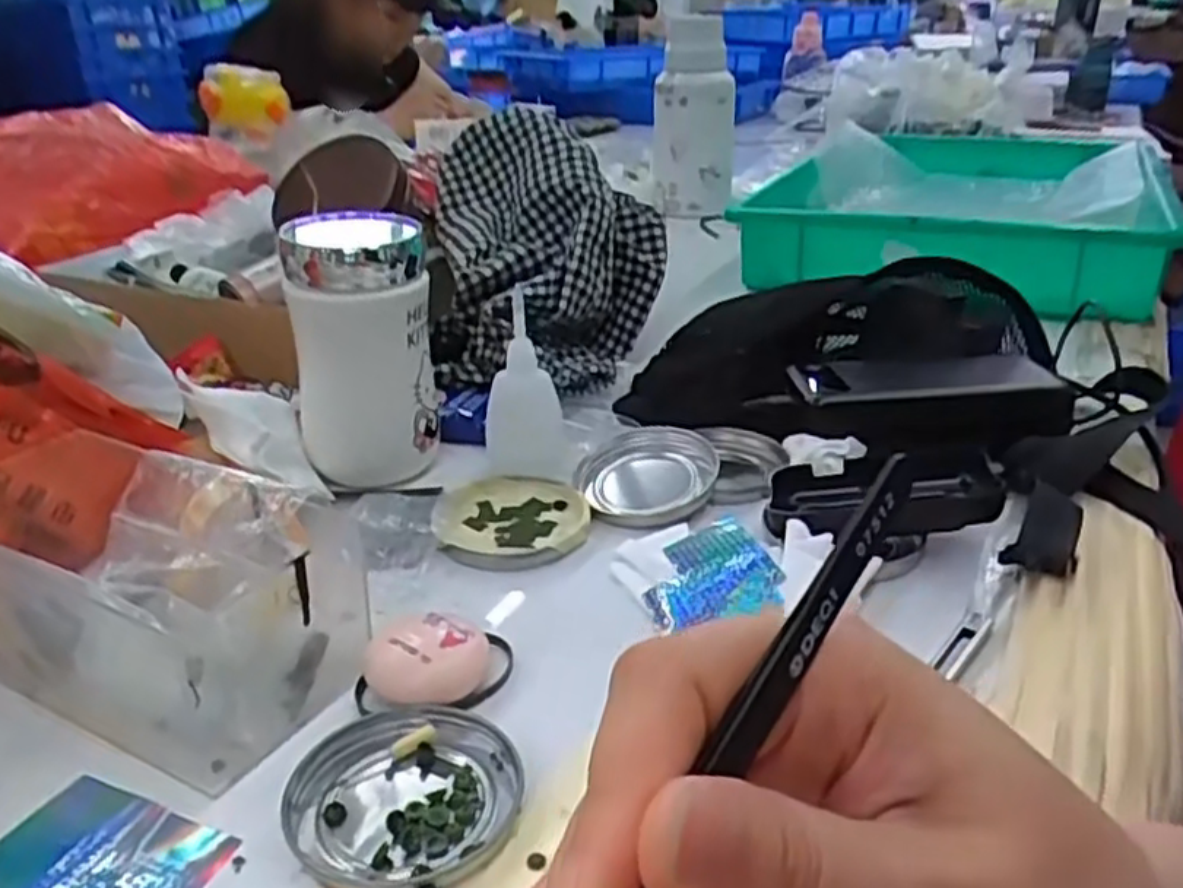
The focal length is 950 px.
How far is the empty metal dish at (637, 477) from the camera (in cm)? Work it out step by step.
Edge pixels: (574, 475), (718, 475)
Real span ≈ 7.9 cm
Apparent span = 718 - 574 = 144 px
Distance from the camera = focal length × real span / apparent span = 950 × 7.9 / 144 = 52.1 cm
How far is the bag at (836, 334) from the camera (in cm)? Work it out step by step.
Edge pixels: (613, 409), (1062, 386)
Real span ≈ 28.9 cm
Apparent span = √((1062 - 613)² + (409 - 386)²) = 450 px
Distance from the camera = focal length × real span / apparent span = 950 × 28.9 / 450 = 61.0 cm
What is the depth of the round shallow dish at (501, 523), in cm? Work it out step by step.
Edge pixels: (431, 523), (590, 523)
Real span ≈ 8.3 cm
Apparent span = 590 - 431 = 159 px
Distance from the camera = focal length × real span / apparent span = 950 × 8.3 / 159 = 49.6 cm
